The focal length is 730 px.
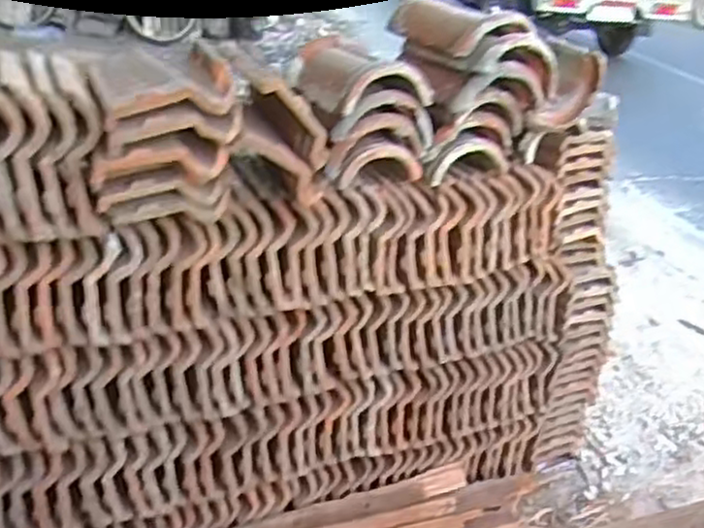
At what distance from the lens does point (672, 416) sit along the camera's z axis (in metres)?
2.417

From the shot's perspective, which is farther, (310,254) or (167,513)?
(167,513)

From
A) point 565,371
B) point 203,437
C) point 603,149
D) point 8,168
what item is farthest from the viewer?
point 565,371

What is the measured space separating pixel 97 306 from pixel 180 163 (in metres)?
0.315

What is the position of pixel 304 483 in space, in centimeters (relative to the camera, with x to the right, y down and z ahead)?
(-11.2, 52.2, 173.8)

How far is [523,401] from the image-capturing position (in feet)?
6.351

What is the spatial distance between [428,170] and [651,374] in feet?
5.164

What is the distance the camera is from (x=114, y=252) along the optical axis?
1277mm

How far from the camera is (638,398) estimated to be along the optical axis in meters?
2.481

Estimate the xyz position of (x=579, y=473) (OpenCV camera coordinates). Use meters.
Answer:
(0.653, 0.601, 2.100)

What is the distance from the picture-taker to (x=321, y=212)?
4.629 ft

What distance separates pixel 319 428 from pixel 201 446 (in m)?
0.270

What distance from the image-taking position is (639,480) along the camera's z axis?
2115 mm

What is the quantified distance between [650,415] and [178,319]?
169.2 centimetres

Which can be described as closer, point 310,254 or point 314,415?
point 310,254

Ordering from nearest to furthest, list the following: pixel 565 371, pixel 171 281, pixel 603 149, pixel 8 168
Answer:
pixel 8 168 → pixel 171 281 → pixel 603 149 → pixel 565 371

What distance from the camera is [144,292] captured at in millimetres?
1316

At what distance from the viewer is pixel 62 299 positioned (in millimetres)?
1273

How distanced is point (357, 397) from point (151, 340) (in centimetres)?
50.8

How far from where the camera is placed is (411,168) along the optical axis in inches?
58.35

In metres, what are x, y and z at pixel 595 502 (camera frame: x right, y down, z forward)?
(0.676, 0.660, 2.027)

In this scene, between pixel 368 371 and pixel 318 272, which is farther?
pixel 368 371

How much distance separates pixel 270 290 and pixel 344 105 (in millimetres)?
385
